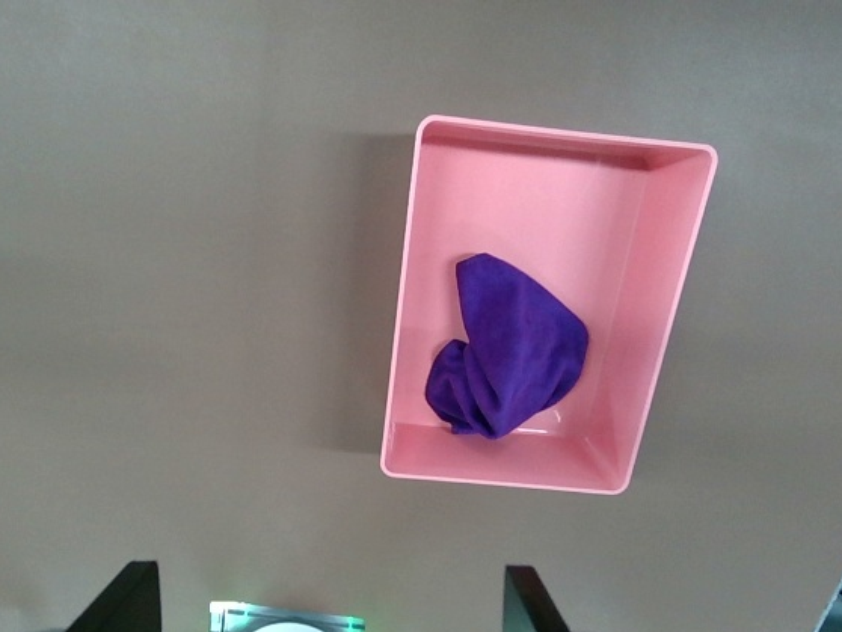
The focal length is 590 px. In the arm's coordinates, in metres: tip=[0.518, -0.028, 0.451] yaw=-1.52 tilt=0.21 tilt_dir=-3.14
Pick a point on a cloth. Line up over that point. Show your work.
Cloth: at (491, 380)
Spot straight below the gripper: (365, 282)
Gap right in the picture: about 0.121 m
Gap up in the picture: about -0.085 m
Picture right, in the arm's axes = (cos(yaw), sin(yaw)) = (cos(-1.52), sin(-1.52)) = (0.051, -0.999)
Picture up, in the arm's axes = (-sin(yaw), cos(yaw)) = (0.999, 0.051)
Move = gap right * picture right + gap up * picture up = 0.121 * (0.051, -0.999) + (-0.085) * (0.999, 0.051) = (-0.079, -0.125) m
Goal = tip + move = (0.518, -0.028) + (-0.079, -0.125) = (0.439, -0.153) m
Length of the move = sqrt((-0.079)^2 + (-0.125)^2) = 0.148 m
Lined up before moving (within 0.02 m)? 0.148 >= 0.02, so no
